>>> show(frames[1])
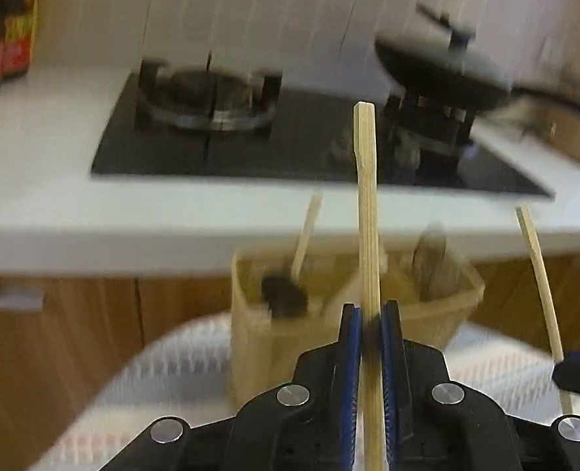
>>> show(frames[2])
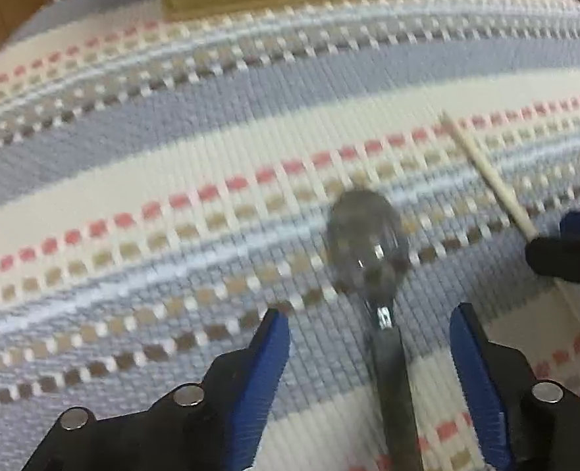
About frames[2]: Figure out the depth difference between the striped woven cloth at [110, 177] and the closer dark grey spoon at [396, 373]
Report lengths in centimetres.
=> 3.2 cm
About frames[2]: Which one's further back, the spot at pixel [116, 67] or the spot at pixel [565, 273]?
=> The spot at pixel [116, 67]
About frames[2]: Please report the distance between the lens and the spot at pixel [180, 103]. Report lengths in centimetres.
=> 18.8 cm
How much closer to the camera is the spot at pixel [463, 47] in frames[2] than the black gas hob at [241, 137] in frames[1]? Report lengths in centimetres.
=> 30.8 cm
